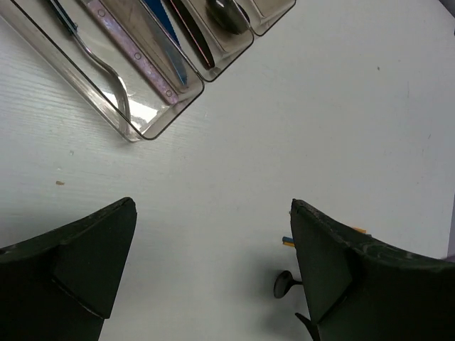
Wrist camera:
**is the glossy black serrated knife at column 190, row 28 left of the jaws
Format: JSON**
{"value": true}

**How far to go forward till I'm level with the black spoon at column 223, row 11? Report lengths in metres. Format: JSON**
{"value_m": 0.255}

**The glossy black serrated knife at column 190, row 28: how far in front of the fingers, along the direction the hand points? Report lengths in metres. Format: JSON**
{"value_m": 0.234}

